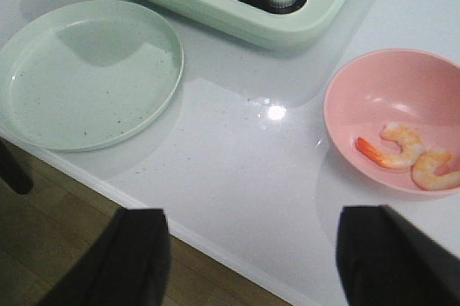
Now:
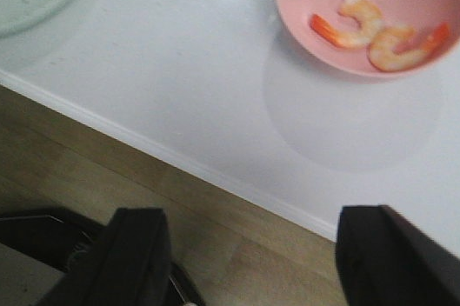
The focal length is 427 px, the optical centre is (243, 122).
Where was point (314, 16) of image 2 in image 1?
[359, 139]
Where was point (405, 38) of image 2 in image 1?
[444, 161]
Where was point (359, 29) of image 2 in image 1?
[401, 152]
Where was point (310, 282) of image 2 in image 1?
out of view
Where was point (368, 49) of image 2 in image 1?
[411, 170]
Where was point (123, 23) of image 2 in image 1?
[196, 141]
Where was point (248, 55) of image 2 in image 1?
[300, 170]
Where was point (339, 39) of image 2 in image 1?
[383, 160]
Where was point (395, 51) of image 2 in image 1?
[436, 173]
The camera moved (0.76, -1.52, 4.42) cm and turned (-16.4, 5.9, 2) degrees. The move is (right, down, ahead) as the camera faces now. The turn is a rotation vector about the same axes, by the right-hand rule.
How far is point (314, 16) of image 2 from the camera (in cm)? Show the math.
Same point in image 1: (359, 139)
Lens distortion: small
Without the rotation = (359, 139) rotated by (16.4, -5.9, -2) degrees = (314, 12)
Parallax in y = 12 - 16 = -4 px, too small to triangulate
Depth by eye ~ 32.6 cm
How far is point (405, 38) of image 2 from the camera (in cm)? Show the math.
Same point in image 1: (444, 161)
Lens distortion: small
Without the rotation = (444, 161) rotated by (16.4, -5.9, -2) degrees = (394, 32)
Parallax in x = 394 - 405 = -11 px
Pixels from centre = 394 - 243 = 151 px
Depth = (focal length * move right - pixels from centre * move ahead) / parallax = (427 * 0.76 - 151 * 4.42) / (-11) = (324.52 - 667.42) / (-11) = -342.9 / (-11) = 31.2 cm
